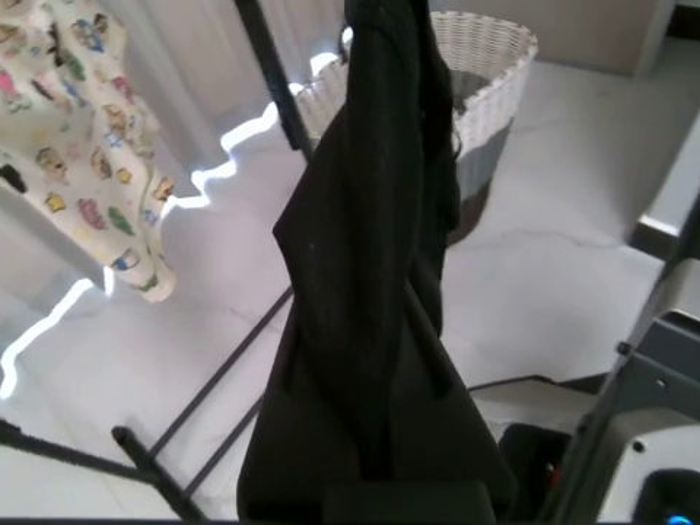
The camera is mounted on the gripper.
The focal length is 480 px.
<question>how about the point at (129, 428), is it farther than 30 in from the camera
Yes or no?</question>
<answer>yes</answer>
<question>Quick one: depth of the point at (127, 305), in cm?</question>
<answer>137 cm</answer>
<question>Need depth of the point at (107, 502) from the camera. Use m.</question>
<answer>1.07 m</answer>
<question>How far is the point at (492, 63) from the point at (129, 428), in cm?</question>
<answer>124 cm</answer>
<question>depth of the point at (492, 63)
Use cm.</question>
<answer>109 cm</answer>
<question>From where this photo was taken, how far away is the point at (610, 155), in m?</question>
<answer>1.34 m</answer>
